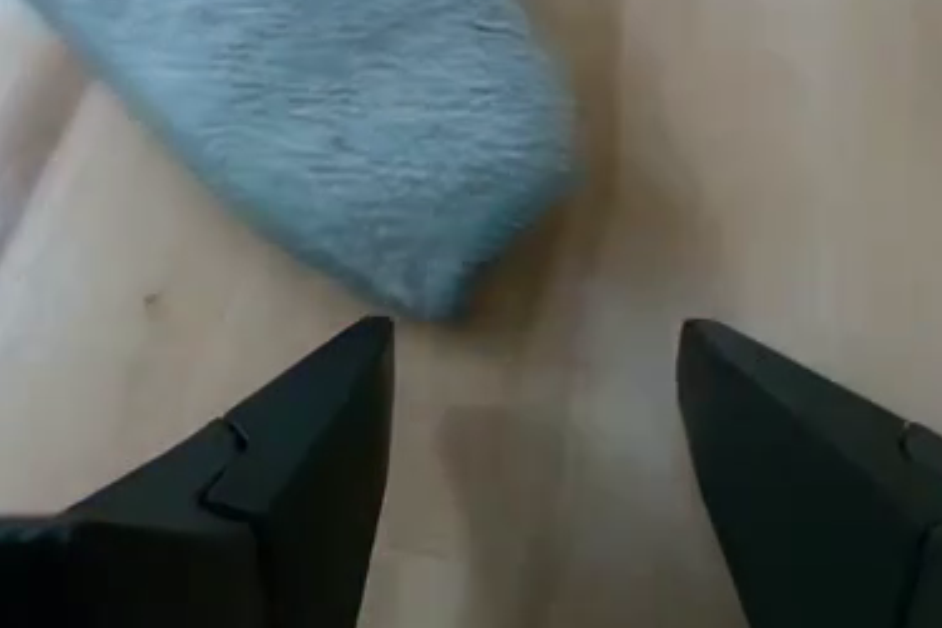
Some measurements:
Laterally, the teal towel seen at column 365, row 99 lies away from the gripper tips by 0.03 m left.
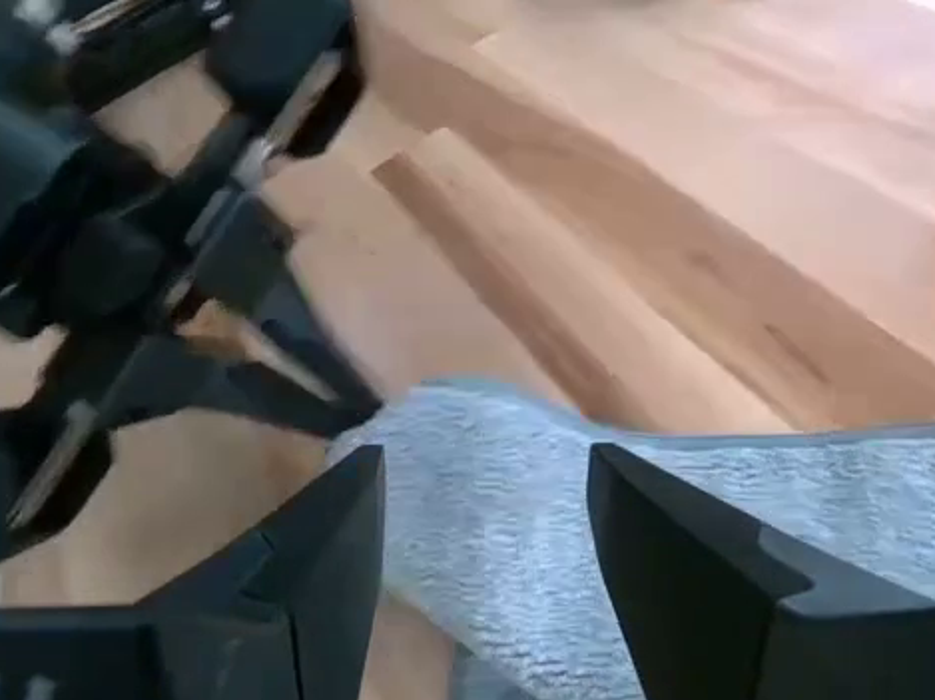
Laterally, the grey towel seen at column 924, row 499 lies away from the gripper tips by 0.12 m right.
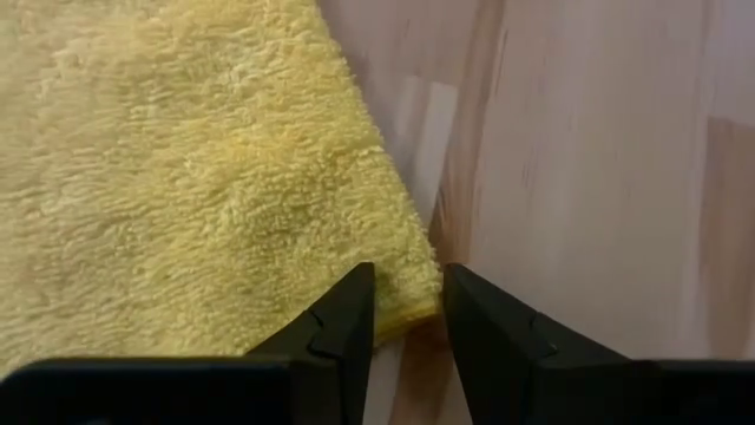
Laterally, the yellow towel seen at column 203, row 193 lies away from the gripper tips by 0.06 m left.
